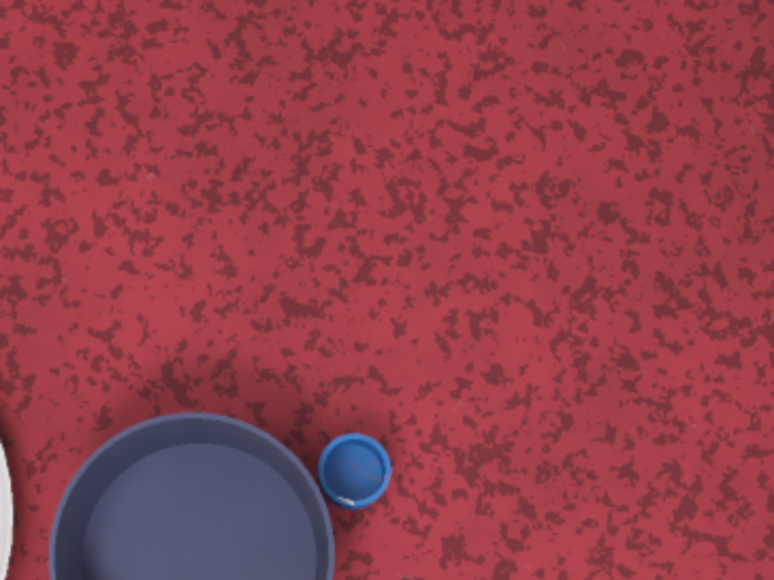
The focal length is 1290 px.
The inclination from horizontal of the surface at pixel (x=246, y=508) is 0 deg.
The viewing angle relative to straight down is 15 deg.
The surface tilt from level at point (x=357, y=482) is 0 deg.
